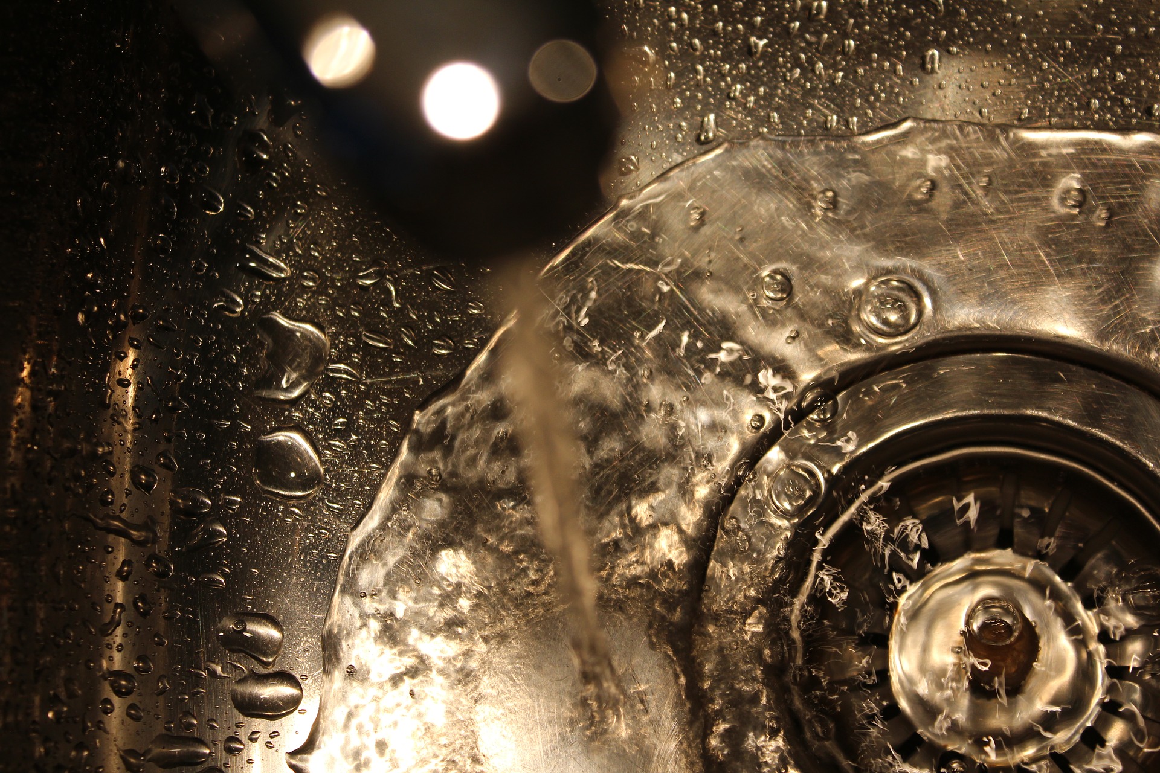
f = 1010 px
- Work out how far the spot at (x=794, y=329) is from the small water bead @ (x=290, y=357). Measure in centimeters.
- Roughly 8.8 centimeters.
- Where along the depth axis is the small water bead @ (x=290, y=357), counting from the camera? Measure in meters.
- Looks like 0.178 meters.
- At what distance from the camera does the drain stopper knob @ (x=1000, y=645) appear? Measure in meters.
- Approximately 0.163 meters.
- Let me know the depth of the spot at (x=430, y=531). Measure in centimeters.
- I'd estimate 16.9 centimeters.
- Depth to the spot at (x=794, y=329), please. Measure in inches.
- Looks like 6.5 inches.
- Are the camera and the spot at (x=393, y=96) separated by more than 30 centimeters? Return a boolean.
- false
